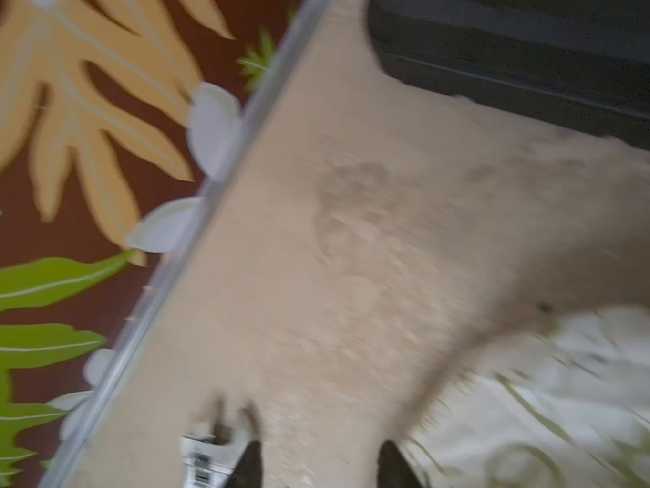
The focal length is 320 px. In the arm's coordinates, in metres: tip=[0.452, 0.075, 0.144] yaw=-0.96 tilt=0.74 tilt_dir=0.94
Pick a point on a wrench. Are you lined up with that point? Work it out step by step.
Wrench: at (211, 442)
Going straight down, the gripper lands at: (373, 404)
Gap right in the picture ~ -0.117 m
Gap up in the picture ~ -0.028 m
Picture right, in the arm's axes = (cos(yaw), sin(yaw)) = (cos(-0.96), sin(-0.96)) = (0.574, -0.819)
Picture up, in the arm's axes = (-sin(yaw), cos(yaw)) = (0.819, 0.574)
Move = gap right * picture right + gap up * picture up = -0.117 * (0.574, -0.819) + (-0.028) * (0.819, 0.574) = (-0.090, 0.080) m
Goal = tip + move = (0.452, 0.075) + (-0.090, 0.080) = (0.362, 0.155) m
Distance to move = sqrt((-0.090)**2 + 0.080**2) = 0.120 m
Lined up (within 0.02 m)? 0.120 >= 0.02, so no
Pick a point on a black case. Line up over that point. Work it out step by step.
Black case: at (582, 71)
Going straight down, the gripper lands at: (373, 404)
Gap right in the picture ~ 0.118 m
Gap up in the picture ~ 0.159 m
Picture right, in the arm's axes = (cos(yaw), sin(yaw)) = (cos(-0.96), sin(-0.96)) = (0.574, -0.819)
Picture up, in the arm's axes = (-sin(yaw), cos(yaw)) = (0.819, 0.574)
Move = gap right * picture right + gap up * picture up = 0.118 * (0.574, -0.819) + 0.159 * (0.819, 0.574) = (0.198, -0.005) m
Goal = tip + move = (0.452, 0.075) + (0.198, -0.005) = (0.650, 0.070) m
Distance to move = sqrt(0.198**2 + (-0.005)**2) = 0.198 m
Already lined up (within 0.02 m)? 0.198 >= 0.02, so no
